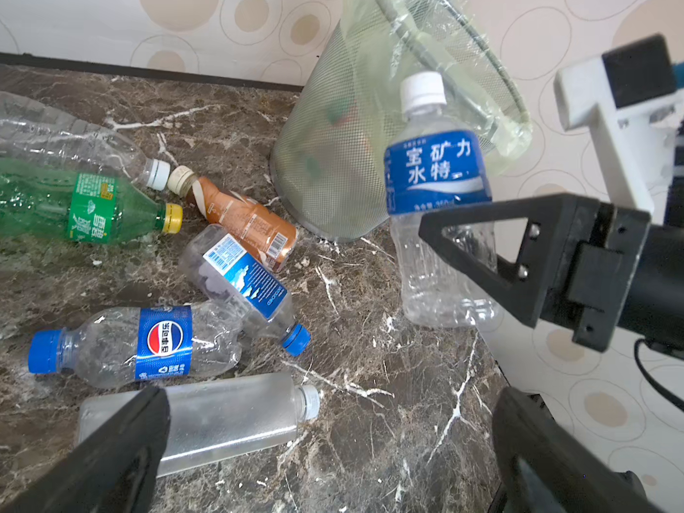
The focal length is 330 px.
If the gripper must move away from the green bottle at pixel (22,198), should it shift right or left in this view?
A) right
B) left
A) right
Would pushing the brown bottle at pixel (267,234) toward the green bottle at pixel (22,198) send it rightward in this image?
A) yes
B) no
B) no
